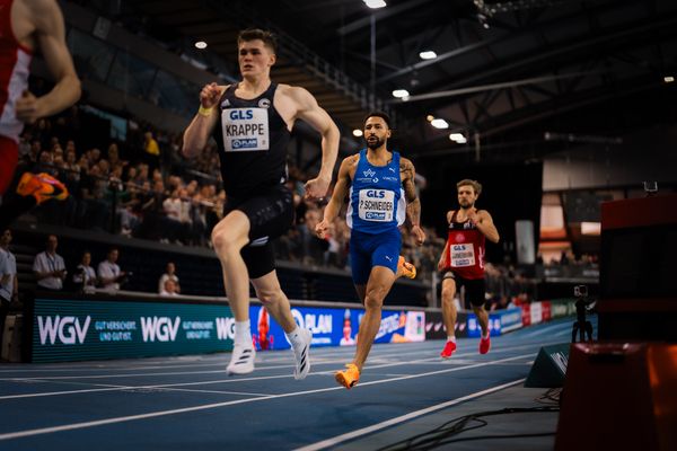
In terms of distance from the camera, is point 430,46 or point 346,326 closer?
point 346,326

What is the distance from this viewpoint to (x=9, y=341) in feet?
38.8

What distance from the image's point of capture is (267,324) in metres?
17.6

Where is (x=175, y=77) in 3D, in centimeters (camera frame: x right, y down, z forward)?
(-553, -504, 2492)

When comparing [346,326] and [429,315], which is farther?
[429,315]

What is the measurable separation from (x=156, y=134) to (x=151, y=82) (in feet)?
11.3

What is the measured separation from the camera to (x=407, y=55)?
1280 inches

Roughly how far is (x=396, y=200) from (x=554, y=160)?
1805 inches

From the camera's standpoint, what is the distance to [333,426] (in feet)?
17.1

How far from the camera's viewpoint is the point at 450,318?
11312 mm

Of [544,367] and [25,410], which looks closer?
[25,410]

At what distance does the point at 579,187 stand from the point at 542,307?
16205 mm

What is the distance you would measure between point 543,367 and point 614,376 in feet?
13.9

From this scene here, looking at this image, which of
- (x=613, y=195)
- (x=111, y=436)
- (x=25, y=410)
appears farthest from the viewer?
(x=613, y=195)

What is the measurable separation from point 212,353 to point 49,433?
11104 mm

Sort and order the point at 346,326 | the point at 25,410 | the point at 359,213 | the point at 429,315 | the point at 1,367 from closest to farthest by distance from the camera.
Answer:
1. the point at 25,410
2. the point at 359,213
3. the point at 1,367
4. the point at 346,326
5. the point at 429,315

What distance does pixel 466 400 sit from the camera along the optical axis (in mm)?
6895

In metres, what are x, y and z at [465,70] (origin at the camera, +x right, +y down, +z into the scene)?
(6.18, -7.56, 35.78)

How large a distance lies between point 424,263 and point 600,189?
26.1 meters

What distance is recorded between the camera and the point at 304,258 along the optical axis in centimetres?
2189

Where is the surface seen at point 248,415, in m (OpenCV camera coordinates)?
(-0.69, 1.46, 5.64)

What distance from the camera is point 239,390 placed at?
294 inches

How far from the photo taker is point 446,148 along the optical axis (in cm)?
4531
